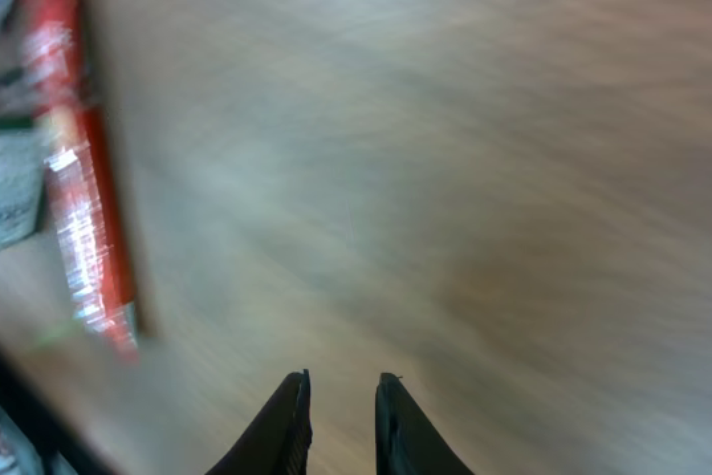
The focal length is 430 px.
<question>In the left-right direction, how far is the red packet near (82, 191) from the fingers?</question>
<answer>10.0 centimetres to the left.</answer>
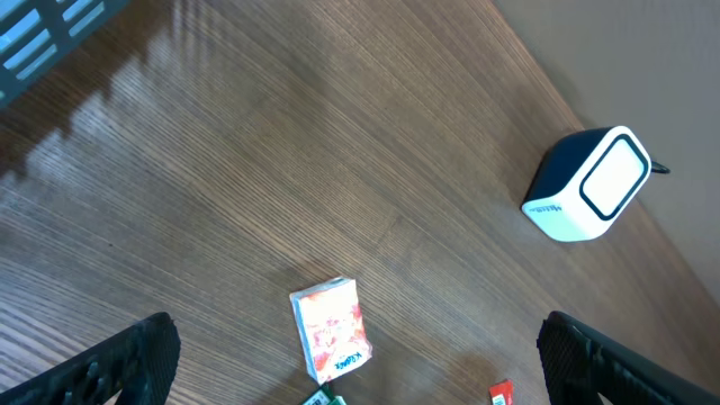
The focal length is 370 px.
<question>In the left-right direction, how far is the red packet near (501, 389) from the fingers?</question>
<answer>16.0 centimetres to the right.</answer>
